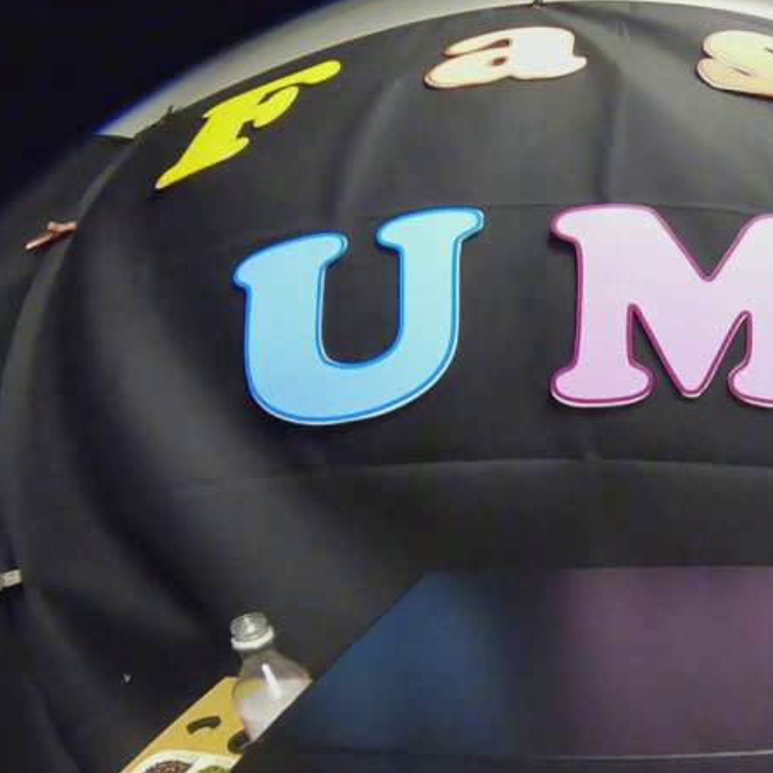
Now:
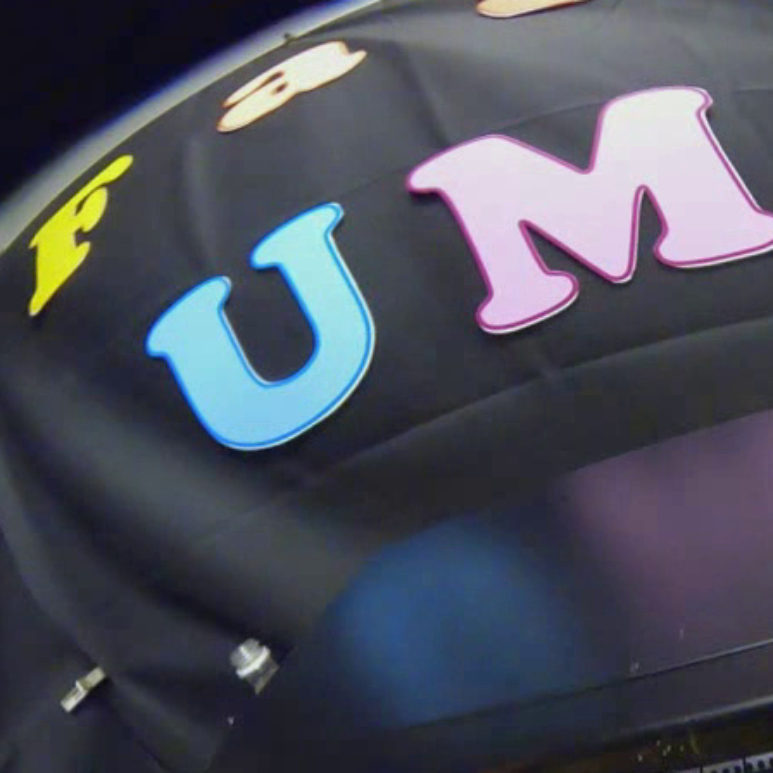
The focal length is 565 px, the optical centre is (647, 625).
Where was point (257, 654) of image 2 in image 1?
[263, 633]
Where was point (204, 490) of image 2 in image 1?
[212, 440]
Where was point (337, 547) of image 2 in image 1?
[315, 547]
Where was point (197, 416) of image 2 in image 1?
[245, 364]
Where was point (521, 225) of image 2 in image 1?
[630, 308]
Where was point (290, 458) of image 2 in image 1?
[315, 442]
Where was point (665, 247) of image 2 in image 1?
[739, 377]
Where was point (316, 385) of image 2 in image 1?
[375, 382]
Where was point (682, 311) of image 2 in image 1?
[727, 441]
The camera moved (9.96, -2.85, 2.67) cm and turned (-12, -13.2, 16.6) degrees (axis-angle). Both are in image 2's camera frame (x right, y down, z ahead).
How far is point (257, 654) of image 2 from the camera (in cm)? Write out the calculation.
Same point in image 1: (263, 633)
Lens distortion: too large to triangulate
Depth by eye: about 33.3 cm
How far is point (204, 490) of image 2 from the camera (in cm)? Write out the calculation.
Same point in image 1: (212, 440)
Lens distortion: too large to triangulate
Depth by eye: about 58.3 cm
